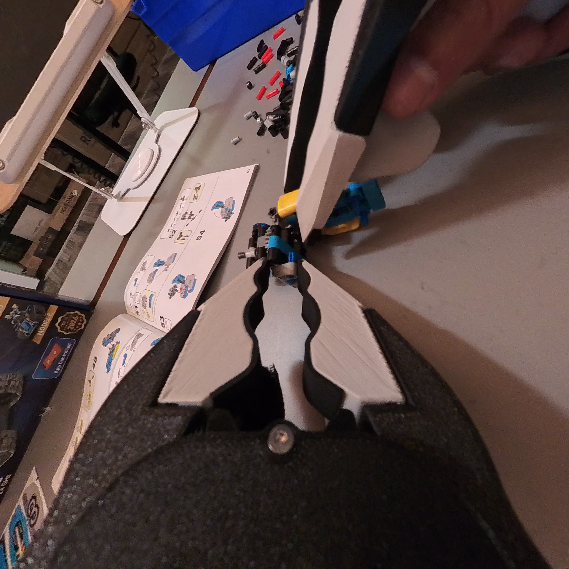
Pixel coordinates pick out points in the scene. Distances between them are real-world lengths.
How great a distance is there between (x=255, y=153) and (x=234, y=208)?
0.218 ft

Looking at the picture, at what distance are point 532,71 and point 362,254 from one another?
134 millimetres

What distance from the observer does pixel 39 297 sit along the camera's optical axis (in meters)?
0.28

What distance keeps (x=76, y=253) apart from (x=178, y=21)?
3071 mm

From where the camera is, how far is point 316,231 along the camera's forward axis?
13.2cm

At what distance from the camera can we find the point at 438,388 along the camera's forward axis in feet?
0.22

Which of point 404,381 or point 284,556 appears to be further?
point 404,381

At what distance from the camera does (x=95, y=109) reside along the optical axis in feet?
5.52

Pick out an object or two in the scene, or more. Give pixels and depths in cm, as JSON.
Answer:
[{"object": "grey bench", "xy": [461, 292], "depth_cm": 11.8}]

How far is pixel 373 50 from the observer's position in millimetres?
69

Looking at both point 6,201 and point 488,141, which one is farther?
point 6,201

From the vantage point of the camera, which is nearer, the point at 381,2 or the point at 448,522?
the point at 448,522

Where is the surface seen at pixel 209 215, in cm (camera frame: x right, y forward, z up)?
(-8.0, 25.4, 7.4)

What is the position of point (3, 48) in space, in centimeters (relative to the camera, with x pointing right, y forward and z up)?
(-26.1, 22.2, 22.0)

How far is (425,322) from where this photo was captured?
122mm

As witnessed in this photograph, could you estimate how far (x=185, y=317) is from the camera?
9.0cm

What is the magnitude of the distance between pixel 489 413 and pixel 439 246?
80 mm

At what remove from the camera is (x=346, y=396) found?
2.55 inches
